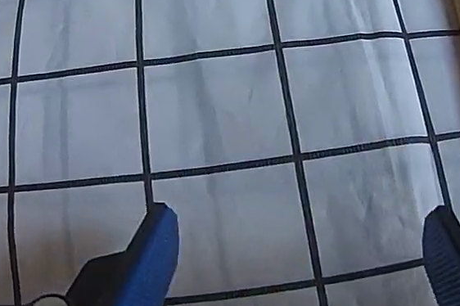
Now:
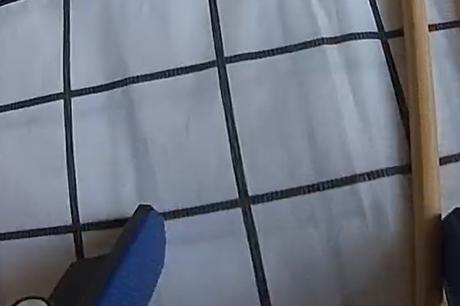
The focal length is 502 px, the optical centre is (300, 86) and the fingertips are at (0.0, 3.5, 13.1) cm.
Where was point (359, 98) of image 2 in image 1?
[389, 84]
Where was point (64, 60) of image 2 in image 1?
[137, 34]
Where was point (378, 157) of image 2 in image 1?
[404, 131]
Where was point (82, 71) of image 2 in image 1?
[154, 45]
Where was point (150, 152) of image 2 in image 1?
[217, 117]
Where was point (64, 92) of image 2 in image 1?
[137, 61]
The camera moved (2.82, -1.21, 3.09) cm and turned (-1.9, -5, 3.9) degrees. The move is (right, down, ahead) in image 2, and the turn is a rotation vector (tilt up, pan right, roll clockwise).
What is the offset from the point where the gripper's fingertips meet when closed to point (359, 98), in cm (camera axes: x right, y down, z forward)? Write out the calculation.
Match in image 1: (389, 84)
Lens distortion: small
Without the rotation = (389, 84) rotated by (1.9, 5, -3.9) degrees = (434, 59)
Shift in x = 434 - 359 = 75 px
Pixels from centre = 434 - 300 = 134 px
Depth = (focal length * move right - pixels from centre * move ahead) / shift = (502 * 2.82 - 134 * 3.09) / 75 = (1415.64 - 414.06) / 75 = 1001.58 / 75 = 13.4 cm
Right of the camera = (x - centre x) * depth / focal length = (359 - 300) * 13.4 / 502 = 1.6 cm
Down from the camera = (y - centre y) * depth / focal length = (98 - 86) * 13.4 / 502 = 0.3 cm
Offset = (right, down, depth) - fingertips = (1.6, 0.3, 13.4) - (0.0, 3.5, 13.1) = (1.6, -3.2, 0.3) cm
Between the fingers? no
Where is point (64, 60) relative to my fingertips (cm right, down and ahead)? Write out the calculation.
Match in image 1: (137, 34)
Lens distortion: too large to triangulate
Depth by eye ~ 14.0 cm
Right of the camera ~ -7.2 cm
Down from the camera ~ -0.8 cm
Offset = (right, down, depth) - fingertips = (-7.2, -0.8, 14.0) - (0.0, 3.5, 13.1) = (-7.2, -4.3, 0.9) cm
Between the fingers? no
